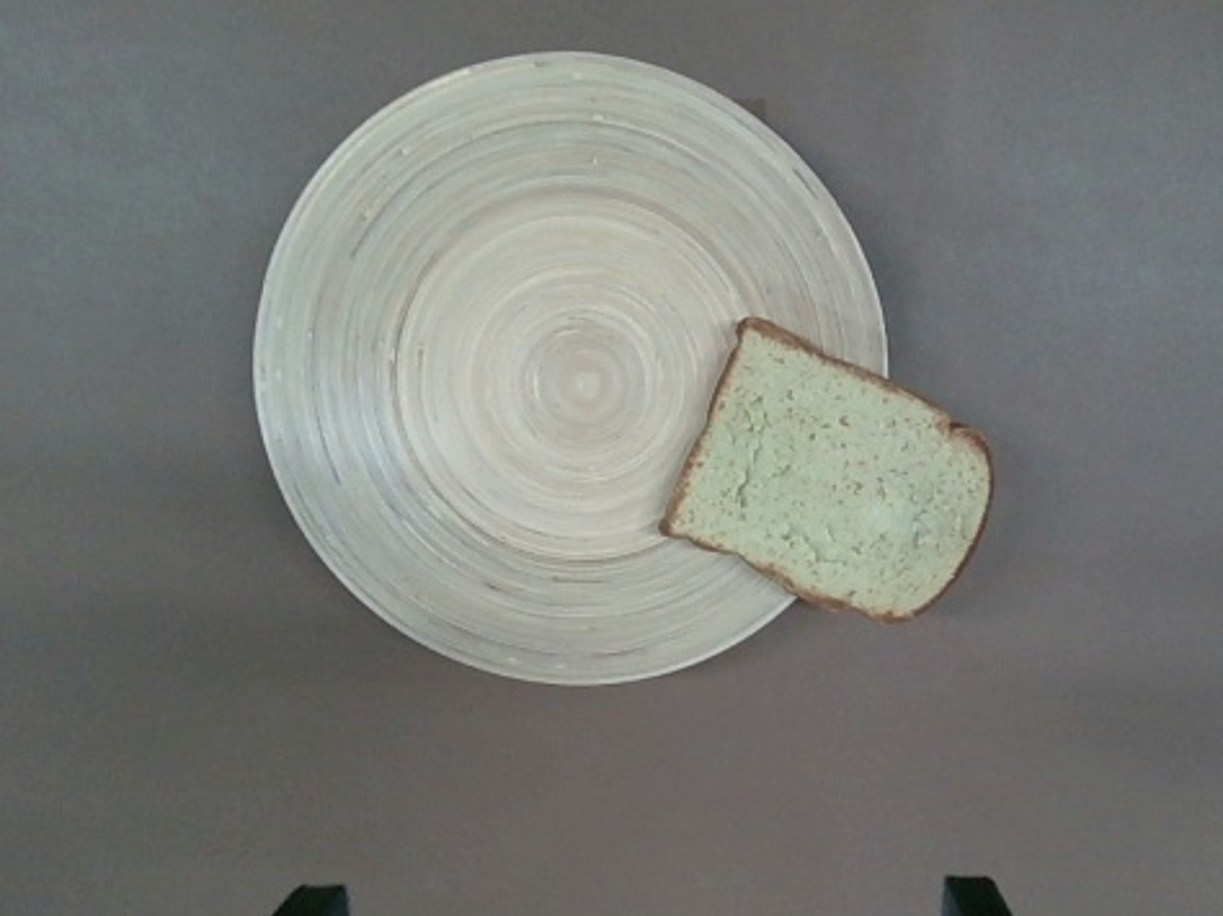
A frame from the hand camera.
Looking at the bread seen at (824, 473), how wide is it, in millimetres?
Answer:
Approx. 140 millimetres.
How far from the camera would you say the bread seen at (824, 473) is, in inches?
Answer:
Approx. 18.8 inches.
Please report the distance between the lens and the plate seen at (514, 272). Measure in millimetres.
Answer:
Approx. 500 millimetres.
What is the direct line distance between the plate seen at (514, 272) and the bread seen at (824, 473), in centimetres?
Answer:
Approx. 18.4 centimetres.
